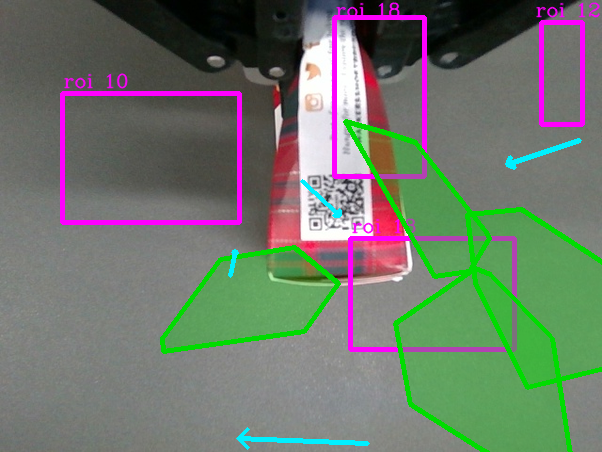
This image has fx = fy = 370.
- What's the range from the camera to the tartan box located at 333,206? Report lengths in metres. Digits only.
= 0.10
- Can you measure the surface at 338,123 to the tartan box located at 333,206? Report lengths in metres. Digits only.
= 0.02
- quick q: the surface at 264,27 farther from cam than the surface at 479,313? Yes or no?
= No
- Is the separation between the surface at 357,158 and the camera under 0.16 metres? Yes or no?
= Yes
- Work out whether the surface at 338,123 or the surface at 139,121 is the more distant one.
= surface at 139,121
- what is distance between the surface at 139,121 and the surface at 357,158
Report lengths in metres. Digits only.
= 0.14
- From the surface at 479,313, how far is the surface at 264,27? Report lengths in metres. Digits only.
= 0.18
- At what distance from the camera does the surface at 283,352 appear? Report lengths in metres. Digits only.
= 0.19
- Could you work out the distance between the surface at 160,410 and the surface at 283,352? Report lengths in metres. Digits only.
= 0.07
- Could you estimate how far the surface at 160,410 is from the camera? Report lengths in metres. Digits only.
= 0.18
